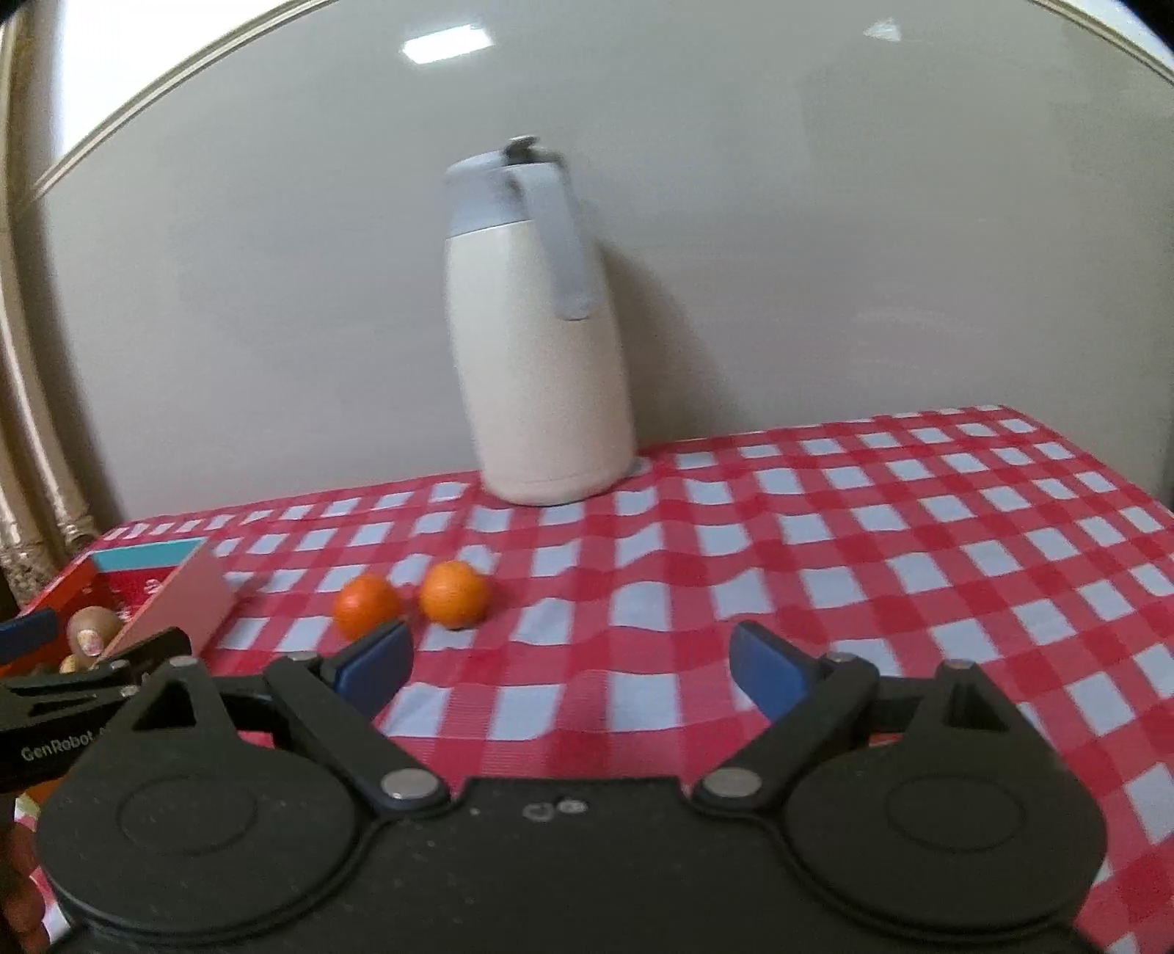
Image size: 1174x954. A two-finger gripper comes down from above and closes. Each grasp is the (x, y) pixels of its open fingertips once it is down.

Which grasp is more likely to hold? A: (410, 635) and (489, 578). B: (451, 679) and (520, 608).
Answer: A

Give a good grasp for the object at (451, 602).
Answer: [[398, 613], [525, 601]]

